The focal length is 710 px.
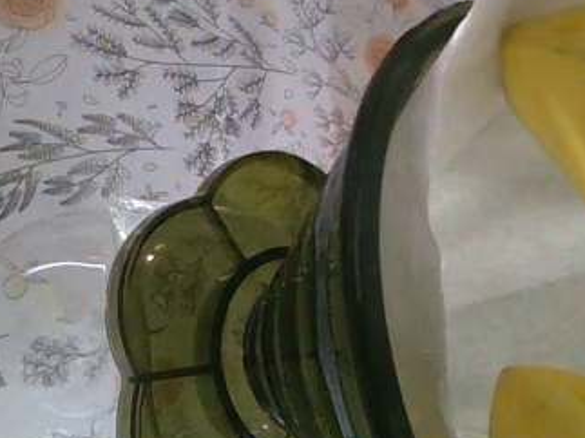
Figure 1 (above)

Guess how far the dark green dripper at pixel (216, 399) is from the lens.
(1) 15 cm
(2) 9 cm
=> 1
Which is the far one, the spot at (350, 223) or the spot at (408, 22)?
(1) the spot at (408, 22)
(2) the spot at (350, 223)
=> 1
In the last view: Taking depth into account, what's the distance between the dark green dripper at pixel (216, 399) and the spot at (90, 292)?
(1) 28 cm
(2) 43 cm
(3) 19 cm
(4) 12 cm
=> 4
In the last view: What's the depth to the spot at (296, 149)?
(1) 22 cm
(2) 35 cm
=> 2
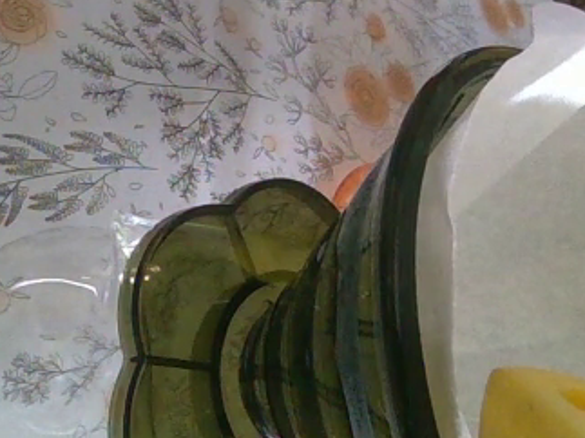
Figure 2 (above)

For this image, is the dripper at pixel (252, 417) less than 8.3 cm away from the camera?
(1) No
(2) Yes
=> 1
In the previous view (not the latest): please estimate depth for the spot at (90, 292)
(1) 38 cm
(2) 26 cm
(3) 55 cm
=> 2
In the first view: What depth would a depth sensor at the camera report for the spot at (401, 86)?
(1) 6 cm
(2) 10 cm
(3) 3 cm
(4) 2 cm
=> 2
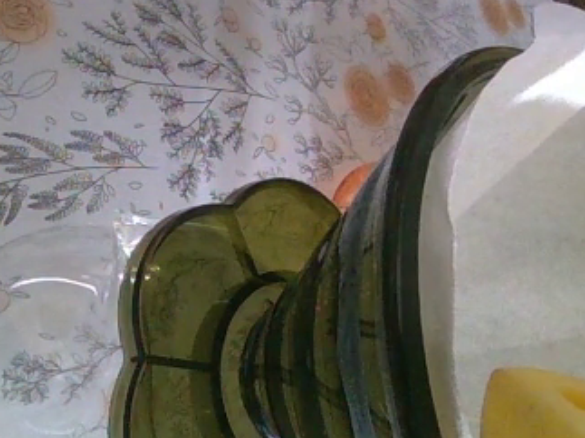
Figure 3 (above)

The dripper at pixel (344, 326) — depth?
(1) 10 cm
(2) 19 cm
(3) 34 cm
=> 1
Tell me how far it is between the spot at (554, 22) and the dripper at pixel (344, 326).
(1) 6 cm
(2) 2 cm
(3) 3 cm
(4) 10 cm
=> 1
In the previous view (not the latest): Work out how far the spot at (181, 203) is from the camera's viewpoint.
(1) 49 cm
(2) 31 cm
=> 2
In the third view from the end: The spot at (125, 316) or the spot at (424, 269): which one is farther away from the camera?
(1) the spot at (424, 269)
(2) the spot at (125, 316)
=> 2
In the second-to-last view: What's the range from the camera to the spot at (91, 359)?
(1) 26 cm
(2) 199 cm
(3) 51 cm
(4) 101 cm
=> 1
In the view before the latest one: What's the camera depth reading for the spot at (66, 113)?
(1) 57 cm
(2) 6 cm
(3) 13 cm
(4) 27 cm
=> 4
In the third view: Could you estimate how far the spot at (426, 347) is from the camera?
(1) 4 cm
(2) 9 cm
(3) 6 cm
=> 2
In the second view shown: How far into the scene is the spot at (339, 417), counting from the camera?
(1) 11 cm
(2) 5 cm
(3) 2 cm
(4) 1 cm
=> 1
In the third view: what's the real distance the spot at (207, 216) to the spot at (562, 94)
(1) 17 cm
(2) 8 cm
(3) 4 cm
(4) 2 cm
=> 2
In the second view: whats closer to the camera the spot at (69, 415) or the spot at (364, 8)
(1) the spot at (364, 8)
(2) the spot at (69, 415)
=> 2
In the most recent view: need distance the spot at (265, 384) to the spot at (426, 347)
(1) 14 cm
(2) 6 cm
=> 2
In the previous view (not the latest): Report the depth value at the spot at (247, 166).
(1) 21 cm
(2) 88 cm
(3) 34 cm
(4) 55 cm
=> 3
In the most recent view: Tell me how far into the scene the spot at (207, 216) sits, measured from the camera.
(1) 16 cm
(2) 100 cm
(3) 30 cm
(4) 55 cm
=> 1
